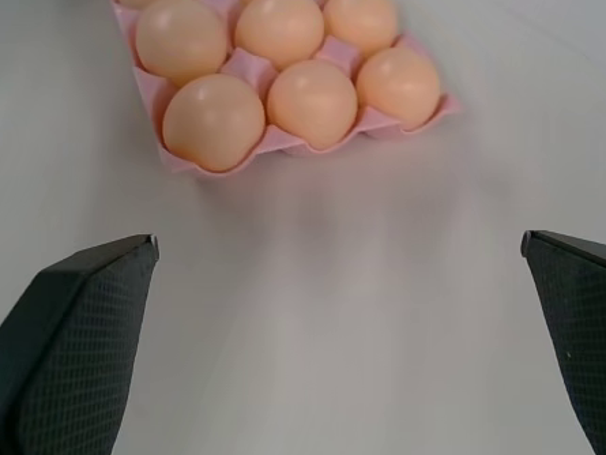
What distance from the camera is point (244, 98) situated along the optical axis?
205 mm

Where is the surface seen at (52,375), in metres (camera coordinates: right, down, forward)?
(-0.029, 0.017, 0.063)

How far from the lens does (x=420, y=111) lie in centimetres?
22.8

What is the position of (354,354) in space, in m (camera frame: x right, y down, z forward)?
(0.018, 0.044, 0.188)

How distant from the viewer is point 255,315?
196mm

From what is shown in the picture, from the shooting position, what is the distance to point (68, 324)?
0.067 meters

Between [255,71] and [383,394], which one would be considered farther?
[255,71]

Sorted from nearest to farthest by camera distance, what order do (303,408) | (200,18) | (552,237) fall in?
(552,237), (303,408), (200,18)

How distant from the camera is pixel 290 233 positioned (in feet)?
0.733

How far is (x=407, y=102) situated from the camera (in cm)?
22.5

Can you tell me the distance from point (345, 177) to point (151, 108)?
89 mm

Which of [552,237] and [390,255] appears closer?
[552,237]

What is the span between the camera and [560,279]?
0.090 metres

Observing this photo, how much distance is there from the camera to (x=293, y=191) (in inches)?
9.38

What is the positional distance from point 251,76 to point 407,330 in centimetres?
12.0

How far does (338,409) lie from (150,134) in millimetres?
146

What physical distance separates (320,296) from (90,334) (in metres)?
0.136

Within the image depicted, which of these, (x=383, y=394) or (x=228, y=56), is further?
(x=228, y=56)

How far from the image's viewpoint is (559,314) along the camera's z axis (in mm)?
91

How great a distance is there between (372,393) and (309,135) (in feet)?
0.327

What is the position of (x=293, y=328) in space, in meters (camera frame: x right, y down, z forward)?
(-0.003, 0.036, 0.193)

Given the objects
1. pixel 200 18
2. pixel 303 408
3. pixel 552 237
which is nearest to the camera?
pixel 552 237

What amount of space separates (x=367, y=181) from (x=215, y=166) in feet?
0.237
